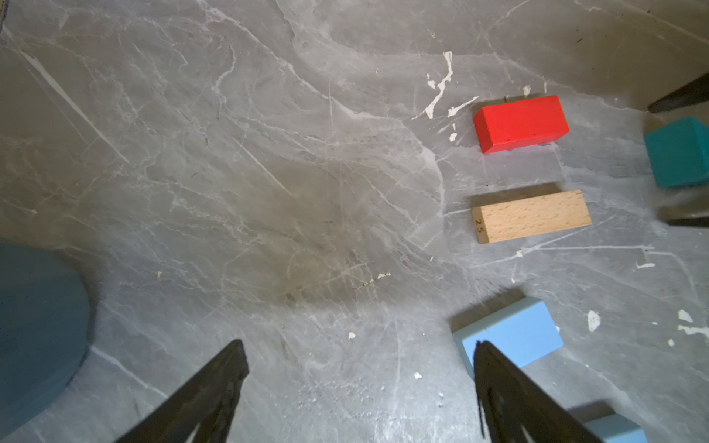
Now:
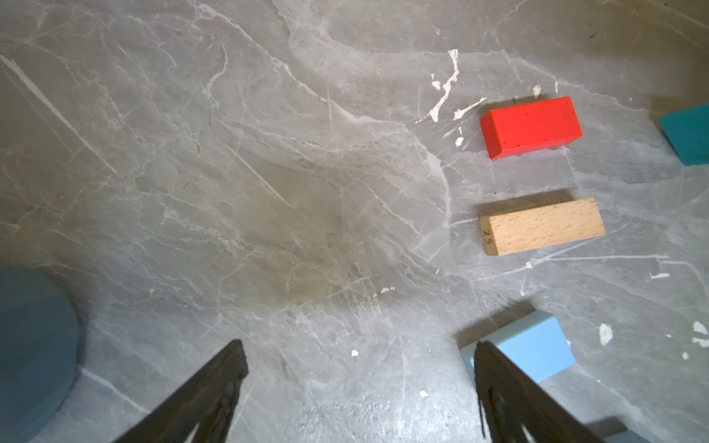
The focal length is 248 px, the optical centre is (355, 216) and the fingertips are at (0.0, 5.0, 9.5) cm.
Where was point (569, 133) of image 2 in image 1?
[557, 129]
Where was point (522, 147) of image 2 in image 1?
[512, 142]
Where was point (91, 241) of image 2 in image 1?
[103, 226]
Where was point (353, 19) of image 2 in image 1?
[354, 23]
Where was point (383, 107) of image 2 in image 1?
[381, 105]
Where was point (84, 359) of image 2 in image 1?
[93, 337]
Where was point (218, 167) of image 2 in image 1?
[225, 159]
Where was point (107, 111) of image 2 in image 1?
[121, 106]
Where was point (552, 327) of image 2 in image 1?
[541, 312]
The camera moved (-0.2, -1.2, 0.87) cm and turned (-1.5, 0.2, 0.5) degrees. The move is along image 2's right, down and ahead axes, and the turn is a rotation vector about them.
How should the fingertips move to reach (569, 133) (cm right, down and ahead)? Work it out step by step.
In image 1: (557, 129)
Lens distortion: small
Without the rotation = (557, 129) rotated by (1.5, -0.2, -0.5) degrees = (557, 120)
Parallax in y = 120 − 133 = -13 px
Pixels from centre = 120 − 216 = -96 px
Depth = (focal length × move down − pixels from centre × move ahead) / parallax = (248 × (-1.2) − (-96) × 0.87) / (-13) = (-297.6 − (-83.52)) / (-13) = -214.08 / (-13) = 16.5 cm
Right of the camera ≈ 14.3 cm
Down from the camera ≈ -5.1 cm
Offset = (right, down, depth) − fingertips = (14.3, -5.1, 16.5) − (0.0, 5.0, 9.5) = (14.3, -10.1, 7.0) cm
Is that point where the fingertips would close? no
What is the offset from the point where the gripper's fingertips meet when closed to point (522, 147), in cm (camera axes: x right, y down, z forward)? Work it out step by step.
In image 1: (512, 142)
Lens distortion: small
Without the rotation = (512, 142) rotated by (1.5, -0.2, -0.5) degrees = (511, 134)
Parallax in y = 134 − 147 = -13 px
Pixels from centre = 134 − 216 = -82 px
Depth = (focal length × move down − pixels from centre × move ahead) / parallax = (248 × (-1.2) − (-82) × 0.87) / (-13) = (-297.6 − (-71.34)) / (-13) = -226.26 / (-13) = 17.4 cm
Right of the camera ≈ 11.7 cm
Down from the camera ≈ -4.6 cm
Offset = (right, down, depth) − fingertips = (11.7, -4.6, 17.4) − (0.0, 5.0, 9.5) = (11.7, -9.6, 7.9) cm
Is that point where the fingertips would close? no
